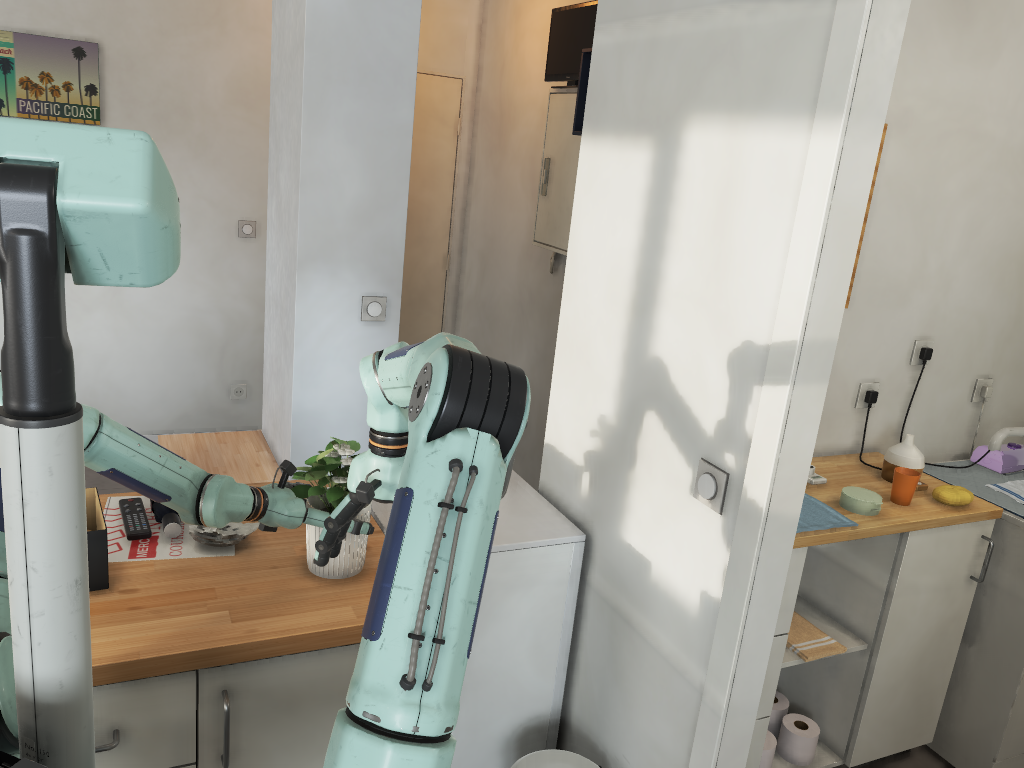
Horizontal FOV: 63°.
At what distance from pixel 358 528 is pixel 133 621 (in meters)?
0.399

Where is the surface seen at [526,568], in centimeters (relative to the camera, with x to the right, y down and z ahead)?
(3.5, 44.9, 204.1)

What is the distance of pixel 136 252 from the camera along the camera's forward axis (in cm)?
58.9

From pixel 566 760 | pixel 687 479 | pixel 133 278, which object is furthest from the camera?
pixel 566 760

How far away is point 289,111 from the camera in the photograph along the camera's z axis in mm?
2780

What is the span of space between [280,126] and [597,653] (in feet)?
6.727

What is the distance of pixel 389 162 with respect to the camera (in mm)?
2770

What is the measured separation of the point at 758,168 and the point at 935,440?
5.942 feet

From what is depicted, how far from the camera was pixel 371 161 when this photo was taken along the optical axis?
274.4 cm

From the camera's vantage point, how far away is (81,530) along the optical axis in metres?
0.608

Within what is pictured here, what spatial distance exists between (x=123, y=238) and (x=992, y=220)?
282.7cm

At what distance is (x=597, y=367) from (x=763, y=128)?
0.722m

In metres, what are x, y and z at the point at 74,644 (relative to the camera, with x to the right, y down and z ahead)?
(-0.324, 0.193, 0.621)

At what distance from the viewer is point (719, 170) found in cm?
162.5

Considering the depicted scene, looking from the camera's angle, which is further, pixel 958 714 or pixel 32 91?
pixel 32 91

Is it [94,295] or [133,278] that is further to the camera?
[94,295]

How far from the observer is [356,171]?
2733 millimetres

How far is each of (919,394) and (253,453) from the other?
2.390m

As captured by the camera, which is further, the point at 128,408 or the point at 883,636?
the point at 128,408

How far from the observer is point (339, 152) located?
2.693 meters

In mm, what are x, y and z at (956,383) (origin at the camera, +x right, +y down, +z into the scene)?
(1518, -2, 2864)

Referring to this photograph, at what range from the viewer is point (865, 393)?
2.670m

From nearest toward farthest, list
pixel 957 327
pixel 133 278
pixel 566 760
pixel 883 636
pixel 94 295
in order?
pixel 133 278 → pixel 566 760 → pixel 883 636 → pixel 957 327 → pixel 94 295
